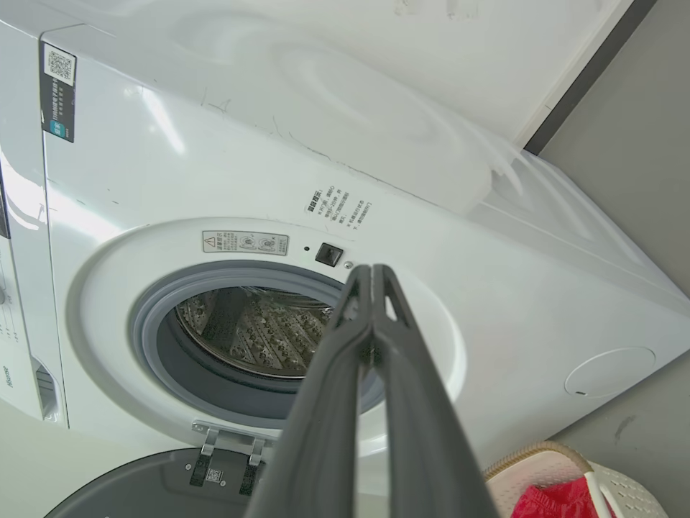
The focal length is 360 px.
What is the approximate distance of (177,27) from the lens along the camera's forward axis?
35.1 cm

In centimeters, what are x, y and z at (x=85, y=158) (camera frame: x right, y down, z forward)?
(-20.2, -7.8, 28.2)

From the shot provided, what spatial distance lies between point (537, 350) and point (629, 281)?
128mm

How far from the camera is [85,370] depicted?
473mm

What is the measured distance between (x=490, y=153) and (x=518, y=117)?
33.5cm

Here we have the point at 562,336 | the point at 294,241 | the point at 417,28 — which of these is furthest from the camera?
the point at 417,28

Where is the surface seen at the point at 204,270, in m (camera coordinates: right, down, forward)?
(-0.145, 0.012, 0.374)

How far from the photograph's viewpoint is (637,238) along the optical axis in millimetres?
545

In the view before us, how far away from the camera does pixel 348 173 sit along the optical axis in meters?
0.277

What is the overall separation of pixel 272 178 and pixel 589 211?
22.25 inches

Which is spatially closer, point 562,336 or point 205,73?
point 205,73

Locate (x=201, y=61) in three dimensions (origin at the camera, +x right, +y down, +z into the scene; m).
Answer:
(-0.125, -0.172, 0.310)

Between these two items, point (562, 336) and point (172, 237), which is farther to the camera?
point (562, 336)

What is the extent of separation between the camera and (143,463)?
529 millimetres

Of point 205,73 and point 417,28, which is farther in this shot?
point 417,28

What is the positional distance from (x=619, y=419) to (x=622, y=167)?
44.3 centimetres

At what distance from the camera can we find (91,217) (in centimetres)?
31.6

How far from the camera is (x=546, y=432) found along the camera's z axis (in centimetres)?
53.2

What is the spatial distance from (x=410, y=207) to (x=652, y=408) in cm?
46.0

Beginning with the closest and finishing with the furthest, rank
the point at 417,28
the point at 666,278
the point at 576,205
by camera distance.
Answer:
the point at 666,278 < the point at 576,205 < the point at 417,28

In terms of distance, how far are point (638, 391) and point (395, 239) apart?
0.447m

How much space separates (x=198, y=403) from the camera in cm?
53.9

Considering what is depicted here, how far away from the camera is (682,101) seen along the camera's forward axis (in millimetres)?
536
